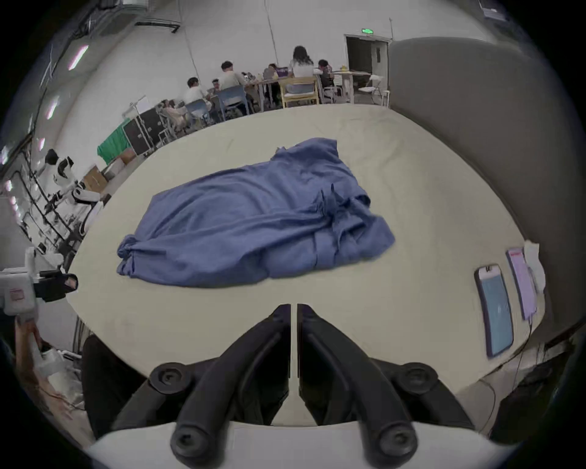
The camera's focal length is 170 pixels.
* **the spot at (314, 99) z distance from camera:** 220.0 cm
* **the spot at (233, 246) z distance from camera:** 28.8 cm
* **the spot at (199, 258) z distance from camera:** 29.4 cm
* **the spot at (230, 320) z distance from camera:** 22.2 cm
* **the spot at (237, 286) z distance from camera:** 25.5 cm
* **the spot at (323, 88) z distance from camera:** 270.7 cm
